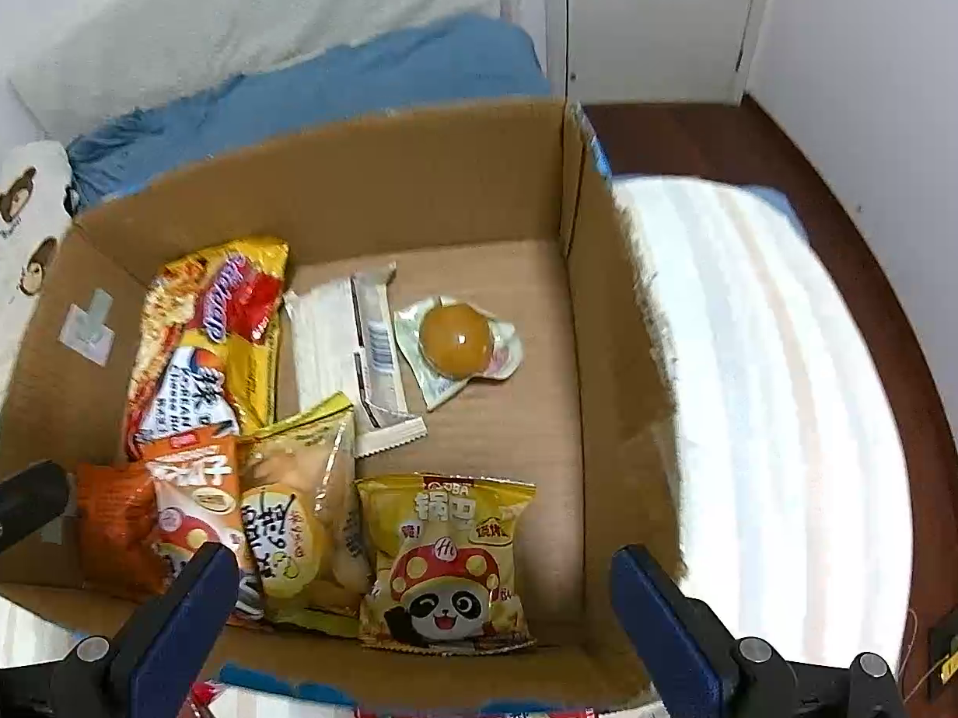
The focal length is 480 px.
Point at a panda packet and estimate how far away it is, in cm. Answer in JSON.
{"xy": [440, 532], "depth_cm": 21.0}
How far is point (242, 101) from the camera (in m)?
1.04
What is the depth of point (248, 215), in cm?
27.3
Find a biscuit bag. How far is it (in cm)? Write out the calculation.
Location: (298, 469)
Endpoints: (244, 527), (359, 514)
Apparent size = √((359 - 244)² + (527 - 514)²) = 116 px
Real size ≈ 5.7 cm
Depth = focal length × real size / apparent size = 480 × 5.7 / 116 = 23.6 cm
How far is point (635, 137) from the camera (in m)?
1.38
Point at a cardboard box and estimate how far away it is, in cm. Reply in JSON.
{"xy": [487, 203], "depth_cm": 26.2}
